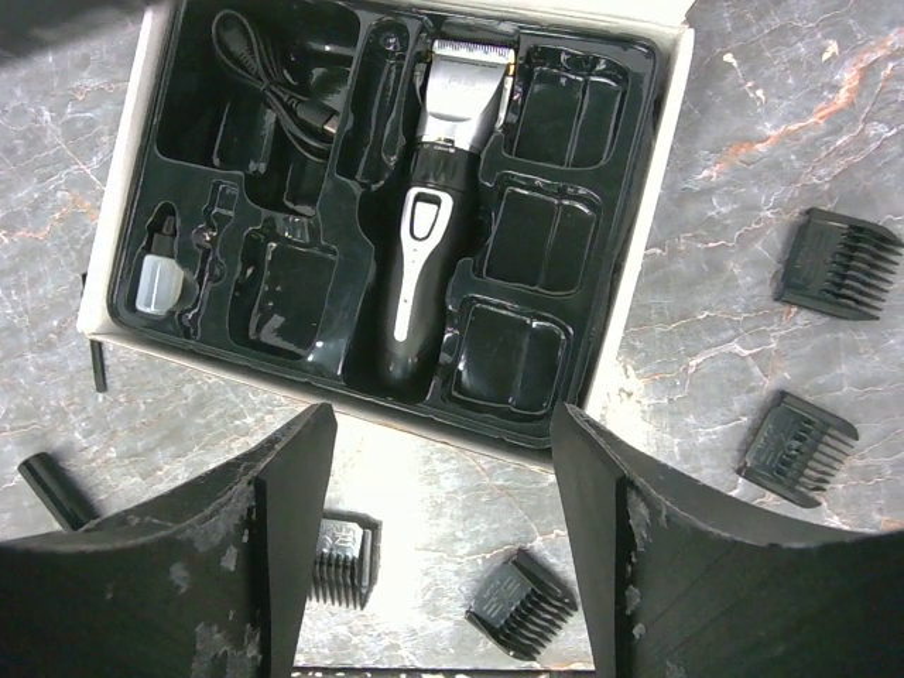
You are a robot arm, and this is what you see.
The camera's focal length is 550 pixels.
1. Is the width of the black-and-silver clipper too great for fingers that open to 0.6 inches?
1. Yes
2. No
1.
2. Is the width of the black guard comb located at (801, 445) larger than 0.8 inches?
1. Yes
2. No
1.
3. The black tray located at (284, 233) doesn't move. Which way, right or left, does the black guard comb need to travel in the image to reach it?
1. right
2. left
2.
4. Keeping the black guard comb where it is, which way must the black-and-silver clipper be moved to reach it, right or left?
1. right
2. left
1.
